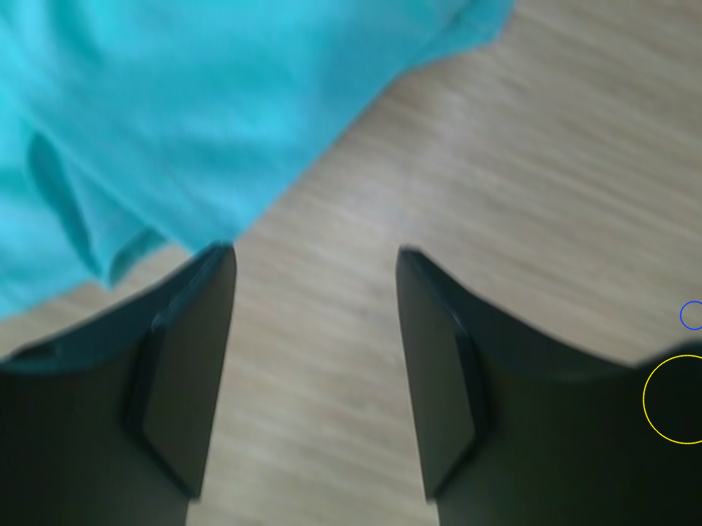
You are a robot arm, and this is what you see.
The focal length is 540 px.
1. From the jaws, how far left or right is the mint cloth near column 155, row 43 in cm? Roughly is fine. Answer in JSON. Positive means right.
{"right_cm": -6}
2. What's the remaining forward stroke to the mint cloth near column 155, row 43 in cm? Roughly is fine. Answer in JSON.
{"result_cm": 9}
